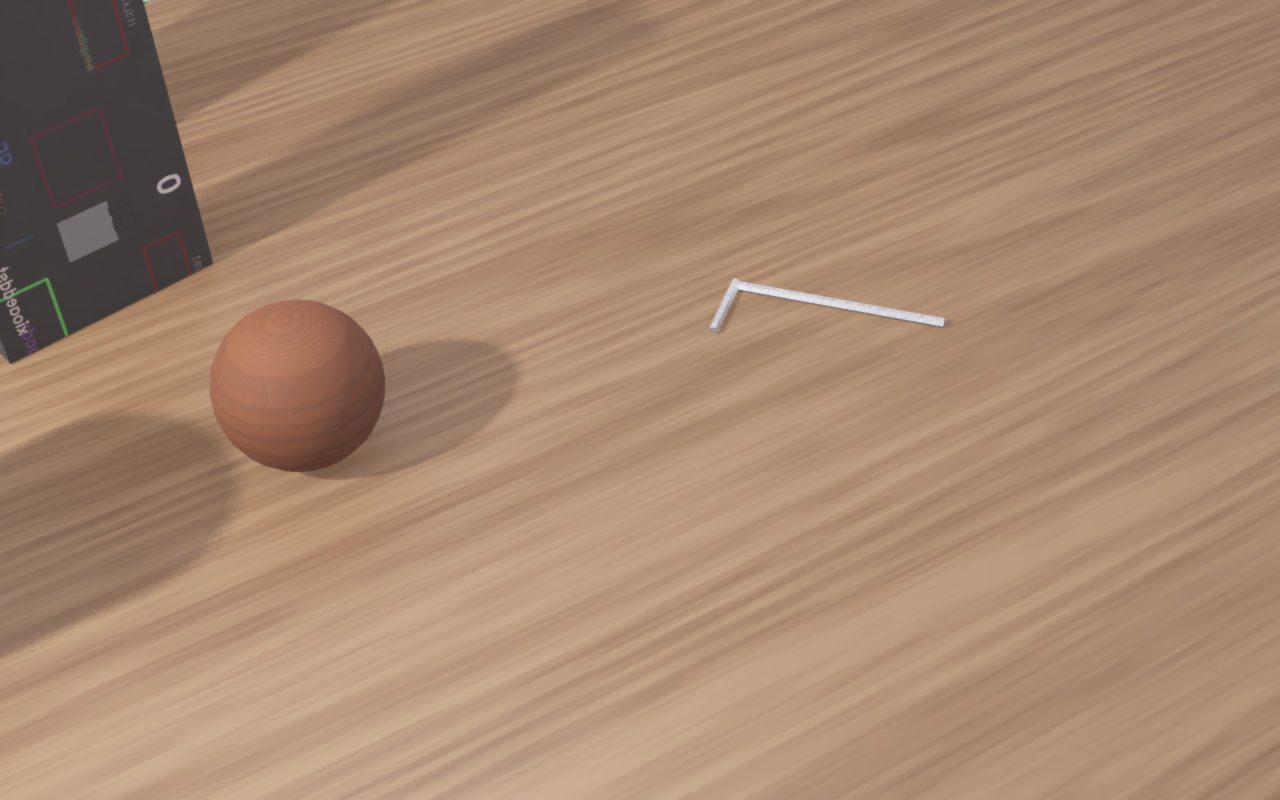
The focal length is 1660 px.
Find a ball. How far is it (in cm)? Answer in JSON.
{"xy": [297, 385], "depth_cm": 51.8}
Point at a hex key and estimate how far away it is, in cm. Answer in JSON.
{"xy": [819, 302], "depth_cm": 60.9}
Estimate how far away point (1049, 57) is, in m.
0.73
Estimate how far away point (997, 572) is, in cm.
51.2
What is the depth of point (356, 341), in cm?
53.4
